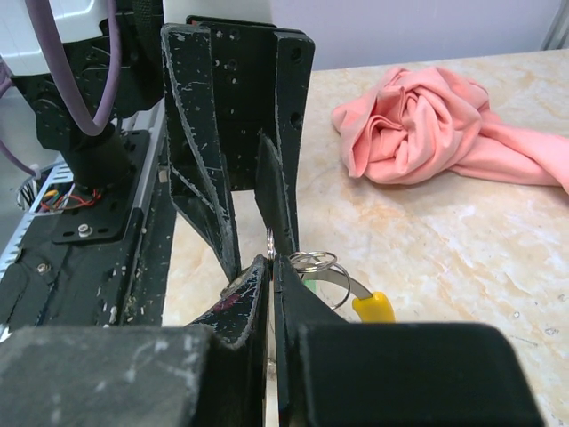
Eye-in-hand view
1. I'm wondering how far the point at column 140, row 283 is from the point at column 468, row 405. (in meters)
Around 0.35 m.
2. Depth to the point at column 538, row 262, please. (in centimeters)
Looks like 31 cm.
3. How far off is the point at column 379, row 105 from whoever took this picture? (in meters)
It's roughly 0.39 m from the lens.
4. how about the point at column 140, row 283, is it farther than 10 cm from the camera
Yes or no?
Yes
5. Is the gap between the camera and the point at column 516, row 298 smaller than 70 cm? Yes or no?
Yes
